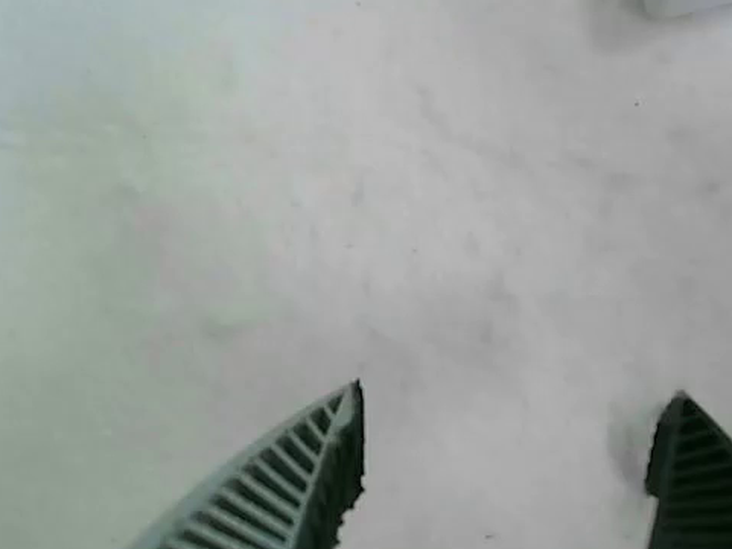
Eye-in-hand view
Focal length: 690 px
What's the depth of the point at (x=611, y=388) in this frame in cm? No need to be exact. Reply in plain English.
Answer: The estimated depth of the point at (x=611, y=388) from the camera is 17 centimetres.
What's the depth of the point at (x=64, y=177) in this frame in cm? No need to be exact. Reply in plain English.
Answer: The estimated depth of the point at (x=64, y=177) from the camera is 21 centimetres.
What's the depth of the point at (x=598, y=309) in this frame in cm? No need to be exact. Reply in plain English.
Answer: The estimated depth of the point at (x=598, y=309) from the camera is 17 centimetres.
